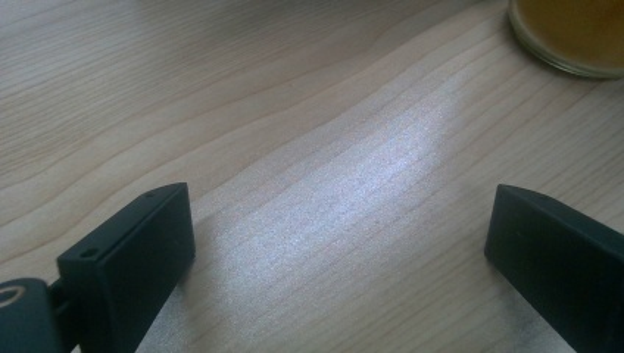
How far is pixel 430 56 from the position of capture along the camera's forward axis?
186 millimetres

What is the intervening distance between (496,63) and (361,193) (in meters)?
0.117

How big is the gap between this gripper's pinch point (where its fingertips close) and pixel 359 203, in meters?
0.032

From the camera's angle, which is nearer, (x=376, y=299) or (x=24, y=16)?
(x=376, y=299)

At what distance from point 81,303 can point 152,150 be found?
0.346ft

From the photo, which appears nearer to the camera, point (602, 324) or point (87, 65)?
point (602, 324)

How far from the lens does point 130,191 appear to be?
0.147 metres

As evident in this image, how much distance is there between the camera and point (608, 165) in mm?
154

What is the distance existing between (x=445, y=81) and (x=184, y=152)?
0.143 meters

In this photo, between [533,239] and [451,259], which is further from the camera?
[451,259]

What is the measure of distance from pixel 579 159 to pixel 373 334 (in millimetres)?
133

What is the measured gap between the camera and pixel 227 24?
0.205m

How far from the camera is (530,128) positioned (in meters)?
0.164

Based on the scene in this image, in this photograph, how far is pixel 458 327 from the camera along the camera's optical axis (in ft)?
0.397

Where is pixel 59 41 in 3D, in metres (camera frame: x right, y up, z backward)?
(-0.154, 0.083, -0.194)

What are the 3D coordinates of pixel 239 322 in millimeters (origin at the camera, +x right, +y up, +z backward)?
(-27, -55, -121)

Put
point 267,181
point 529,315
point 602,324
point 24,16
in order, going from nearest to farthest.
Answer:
1. point 602,324
2. point 529,315
3. point 267,181
4. point 24,16

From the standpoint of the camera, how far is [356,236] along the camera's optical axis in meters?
0.139

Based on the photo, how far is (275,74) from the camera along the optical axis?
181 millimetres

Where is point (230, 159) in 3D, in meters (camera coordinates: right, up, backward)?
(-0.039, 0.008, -0.154)

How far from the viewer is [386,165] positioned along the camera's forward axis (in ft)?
0.498

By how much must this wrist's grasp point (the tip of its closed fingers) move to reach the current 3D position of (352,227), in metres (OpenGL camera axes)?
(0.008, -0.014, -0.024)

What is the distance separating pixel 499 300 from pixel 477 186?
50mm

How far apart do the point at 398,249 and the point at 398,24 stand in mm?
148

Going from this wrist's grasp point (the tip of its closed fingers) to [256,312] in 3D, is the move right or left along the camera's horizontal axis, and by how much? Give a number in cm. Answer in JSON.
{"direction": "left", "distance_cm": 3.1}

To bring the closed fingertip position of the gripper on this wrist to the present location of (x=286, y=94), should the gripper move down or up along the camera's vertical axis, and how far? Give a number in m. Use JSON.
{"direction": "up", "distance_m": 0.052}

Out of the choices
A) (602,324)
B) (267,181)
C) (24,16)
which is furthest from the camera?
(24,16)
